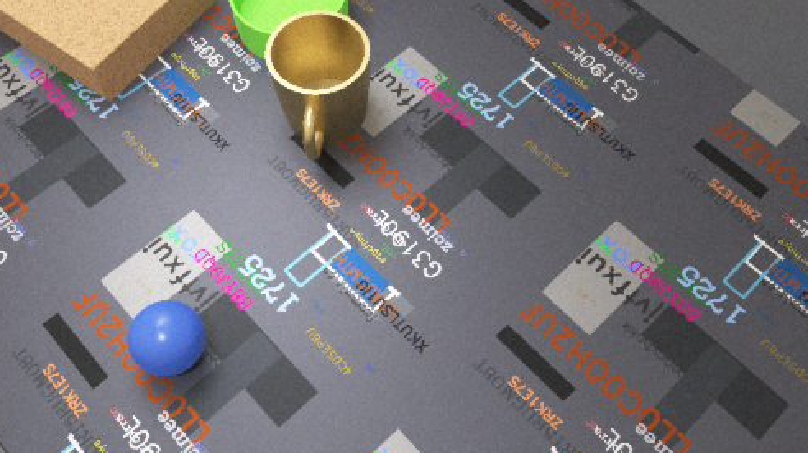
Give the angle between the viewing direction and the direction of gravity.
26 degrees
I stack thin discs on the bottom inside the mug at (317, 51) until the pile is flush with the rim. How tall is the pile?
8.4 centimeters
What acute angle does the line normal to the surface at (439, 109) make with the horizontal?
90 degrees
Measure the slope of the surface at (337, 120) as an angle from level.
85 degrees
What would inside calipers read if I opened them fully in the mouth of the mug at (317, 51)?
7.8 centimeters
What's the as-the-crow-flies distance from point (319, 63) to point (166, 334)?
28.4 centimeters
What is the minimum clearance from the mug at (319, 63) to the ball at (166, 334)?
15.3 centimeters
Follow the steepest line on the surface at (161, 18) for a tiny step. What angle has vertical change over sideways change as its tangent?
89 degrees
